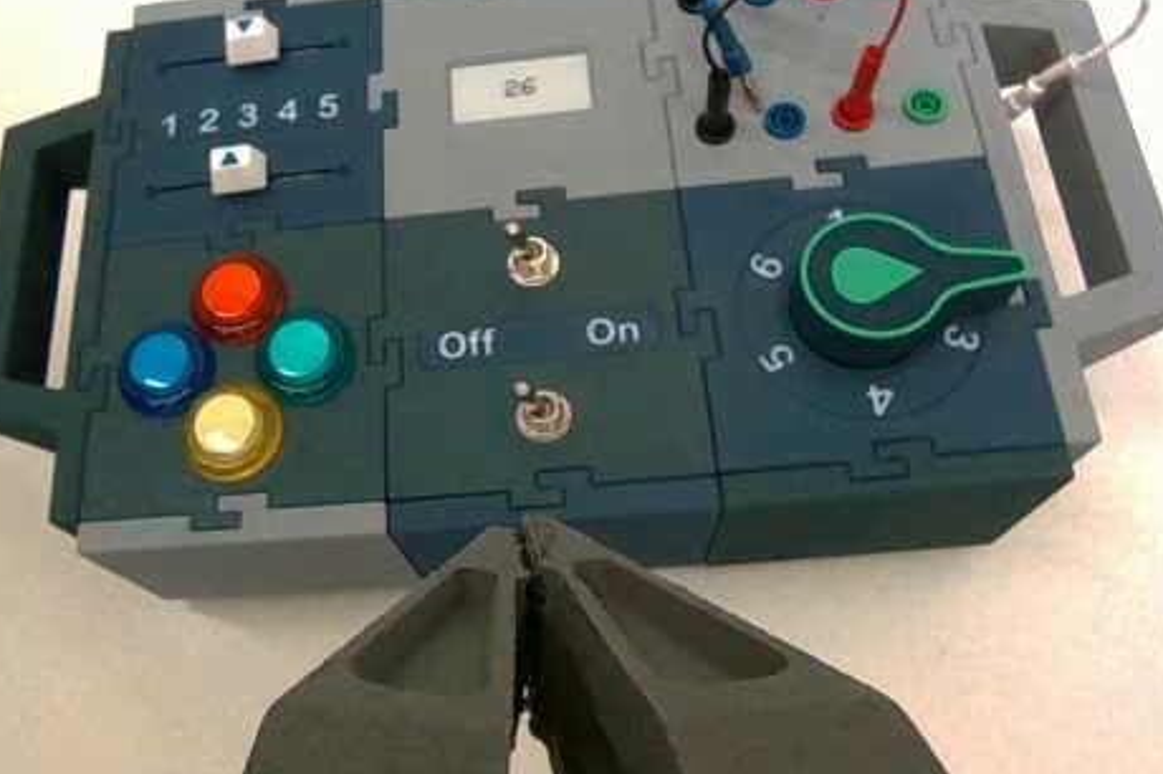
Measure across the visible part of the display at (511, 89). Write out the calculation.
Real span ≈ 5.0 cm
Edges: (452, 96), (590, 80)
Apparent span = √((590 − 452)² + (96 − 80)²) = 139 px
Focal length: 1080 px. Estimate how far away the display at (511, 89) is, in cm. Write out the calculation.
Depth = focal length × real span ÷ apparent span = 1080 × 5.0 ÷ 139 = 38.8 cm
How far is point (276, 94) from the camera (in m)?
0.40
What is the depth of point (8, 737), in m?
0.41
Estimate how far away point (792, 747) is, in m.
0.08
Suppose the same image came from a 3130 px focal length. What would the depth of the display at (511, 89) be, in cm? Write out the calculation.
Depth = focal length × real span ÷ apparent span = 3130 × 5.0 ÷ 139 = 112.6 cm
